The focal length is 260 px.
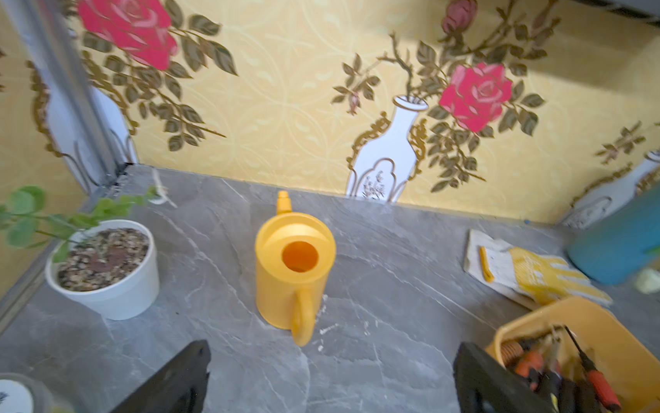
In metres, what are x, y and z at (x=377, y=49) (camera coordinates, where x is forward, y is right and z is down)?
(0.401, 0.072, -0.225)

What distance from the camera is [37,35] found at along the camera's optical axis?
328mm

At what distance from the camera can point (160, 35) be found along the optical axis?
0.38 meters

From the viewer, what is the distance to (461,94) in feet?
1.49

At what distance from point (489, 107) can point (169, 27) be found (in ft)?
1.74

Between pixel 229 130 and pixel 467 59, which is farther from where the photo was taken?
pixel 229 130

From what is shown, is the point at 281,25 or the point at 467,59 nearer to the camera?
the point at 281,25

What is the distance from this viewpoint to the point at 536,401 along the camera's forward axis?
0.07 metres

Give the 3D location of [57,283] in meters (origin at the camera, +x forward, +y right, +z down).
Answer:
(0.247, -0.263, 0.070)

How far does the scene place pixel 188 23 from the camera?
1.204 ft

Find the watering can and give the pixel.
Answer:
[295,273]

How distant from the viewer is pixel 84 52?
1.256 ft

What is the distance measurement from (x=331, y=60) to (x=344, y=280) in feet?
1.06

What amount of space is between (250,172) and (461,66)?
1.368 ft

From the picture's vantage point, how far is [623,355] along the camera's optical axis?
373 millimetres

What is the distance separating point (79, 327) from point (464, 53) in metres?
0.62

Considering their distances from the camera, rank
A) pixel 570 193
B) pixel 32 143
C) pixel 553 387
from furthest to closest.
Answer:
1. pixel 570 193
2. pixel 32 143
3. pixel 553 387

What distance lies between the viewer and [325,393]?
11.80 inches
